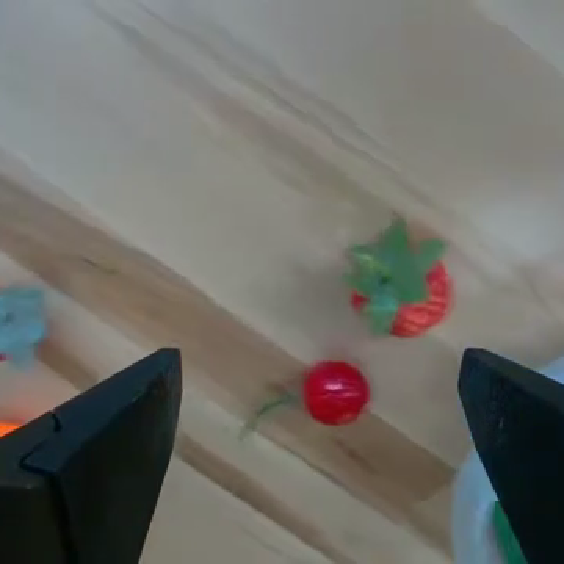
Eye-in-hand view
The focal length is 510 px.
Q1. how much further does the gripper need to advance to be level with the cherry at (332, 390)
A1. 2.8 inches

